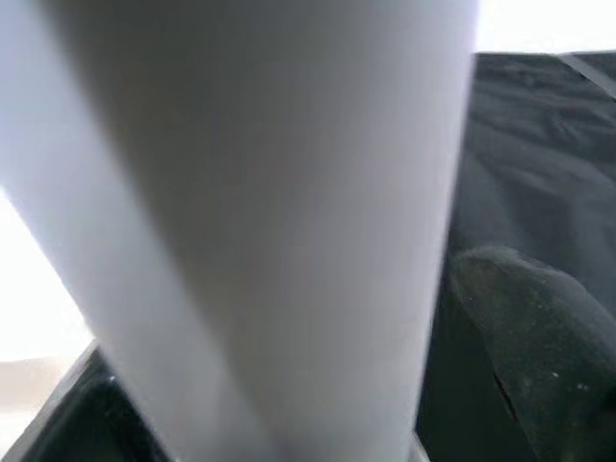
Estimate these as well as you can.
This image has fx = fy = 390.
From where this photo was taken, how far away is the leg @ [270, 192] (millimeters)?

86 mm.

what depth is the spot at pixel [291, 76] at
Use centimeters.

6.6 cm.

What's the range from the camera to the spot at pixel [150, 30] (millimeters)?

53 mm.

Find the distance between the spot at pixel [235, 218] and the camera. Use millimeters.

86 mm.

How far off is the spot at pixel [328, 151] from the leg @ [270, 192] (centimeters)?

2.3 cm.

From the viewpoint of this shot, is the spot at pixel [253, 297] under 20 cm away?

Yes.

